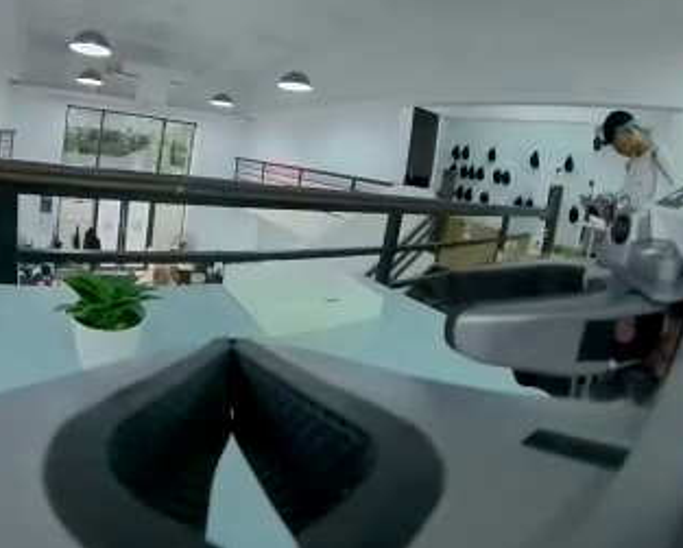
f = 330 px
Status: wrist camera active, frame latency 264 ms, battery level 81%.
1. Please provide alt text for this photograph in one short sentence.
A robotic gripper faces a tabletop beside a dark railing in a bright, high-ceilinged interior.
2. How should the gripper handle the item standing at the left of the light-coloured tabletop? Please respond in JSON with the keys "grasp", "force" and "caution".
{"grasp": "Hold the container by its sides, below the rim", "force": "gentle but secure", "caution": "Keep it upright and avoid crushing the leaves"}
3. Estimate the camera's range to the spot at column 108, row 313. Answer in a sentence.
Measured from the camera, the spot at column 108, row 313 is 0.38 m away.
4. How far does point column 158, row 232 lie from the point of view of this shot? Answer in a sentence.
The camera is separated from point column 158, row 232 by 7.68 m.
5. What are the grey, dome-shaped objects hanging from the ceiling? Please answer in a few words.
Pendant lamps.
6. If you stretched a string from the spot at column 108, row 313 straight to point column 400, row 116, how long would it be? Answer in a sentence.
The 3D distance between the spot at column 108, row 313 and point column 400, row 116 comes to 5.41 m.
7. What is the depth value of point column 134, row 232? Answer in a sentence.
Measured from the camera, point column 134, row 232 is 7.40 m away.
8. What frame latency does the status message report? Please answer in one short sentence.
The reported frame latency is 264 ms.
